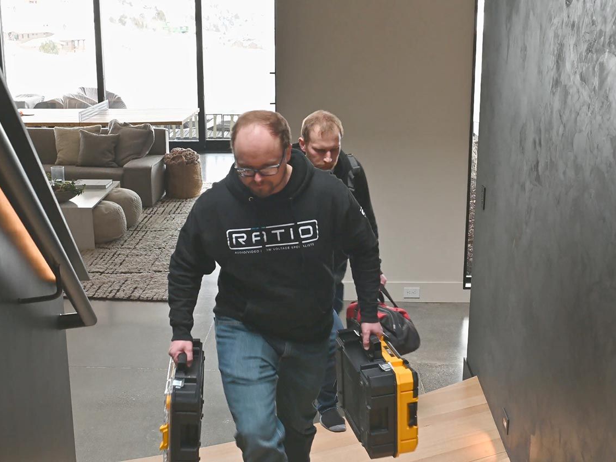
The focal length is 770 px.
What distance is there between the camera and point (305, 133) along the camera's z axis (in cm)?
329

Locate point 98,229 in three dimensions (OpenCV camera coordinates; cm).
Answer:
(-207, -2, 758)

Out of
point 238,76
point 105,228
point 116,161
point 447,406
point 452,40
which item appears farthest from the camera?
point 238,76

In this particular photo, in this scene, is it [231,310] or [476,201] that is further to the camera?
[476,201]

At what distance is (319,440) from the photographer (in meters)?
3.46

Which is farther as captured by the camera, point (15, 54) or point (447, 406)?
point (15, 54)

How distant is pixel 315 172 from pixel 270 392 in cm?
73

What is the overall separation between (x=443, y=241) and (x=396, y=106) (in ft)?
3.64

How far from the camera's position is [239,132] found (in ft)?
7.62

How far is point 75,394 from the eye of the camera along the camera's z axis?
173 inches

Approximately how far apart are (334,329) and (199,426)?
87cm

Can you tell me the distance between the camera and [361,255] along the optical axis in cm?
266

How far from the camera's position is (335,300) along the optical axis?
364cm

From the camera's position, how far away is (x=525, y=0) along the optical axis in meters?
3.16

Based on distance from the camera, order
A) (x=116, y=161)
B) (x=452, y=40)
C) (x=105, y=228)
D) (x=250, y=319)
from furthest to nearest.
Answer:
(x=116, y=161) > (x=105, y=228) > (x=452, y=40) > (x=250, y=319)

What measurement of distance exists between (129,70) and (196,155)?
13.9ft

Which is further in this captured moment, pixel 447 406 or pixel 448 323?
pixel 448 323

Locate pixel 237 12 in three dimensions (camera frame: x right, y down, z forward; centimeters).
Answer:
(-115, -356, 1259)

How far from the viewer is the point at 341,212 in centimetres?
252

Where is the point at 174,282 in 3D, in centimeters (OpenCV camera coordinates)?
(-44, 17, 254)

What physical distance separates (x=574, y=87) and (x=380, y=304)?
1398 millimetres

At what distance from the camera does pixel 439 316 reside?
18.9ft

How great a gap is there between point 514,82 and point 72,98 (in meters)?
10.7
